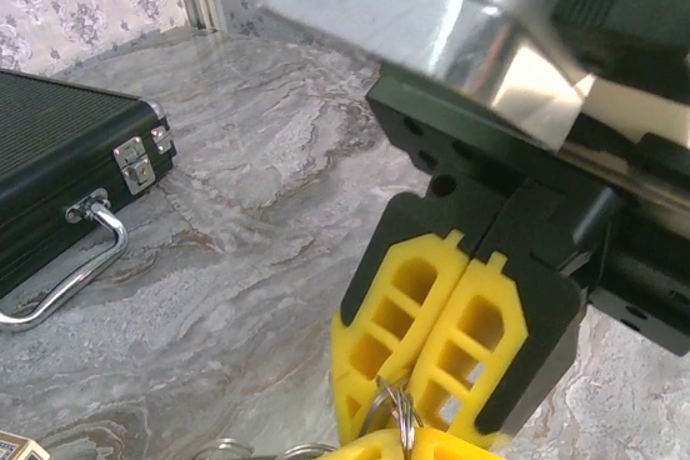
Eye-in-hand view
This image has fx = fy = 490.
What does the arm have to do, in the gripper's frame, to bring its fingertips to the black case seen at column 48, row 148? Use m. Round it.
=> left by 0.25 m, then up by 0.01 m, then forward by 0.27 m
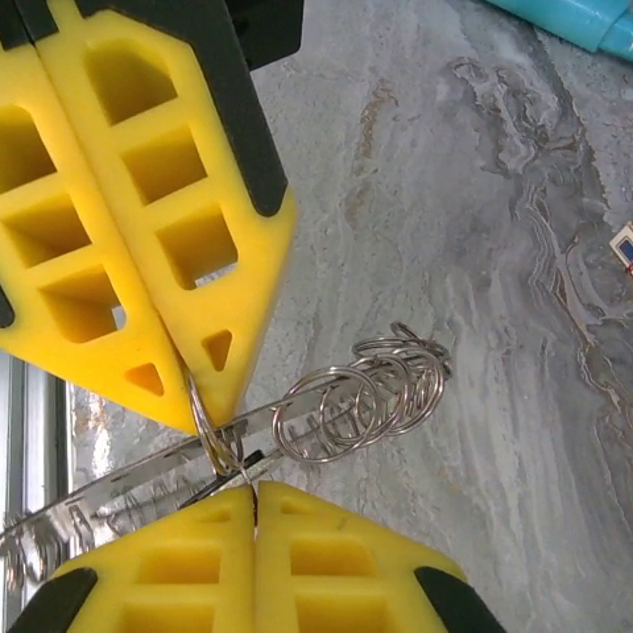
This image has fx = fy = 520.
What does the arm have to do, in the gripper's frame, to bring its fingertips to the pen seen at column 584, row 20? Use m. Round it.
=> right by 0.21 m, then up by 0.10 m, then forward by 0.30 m
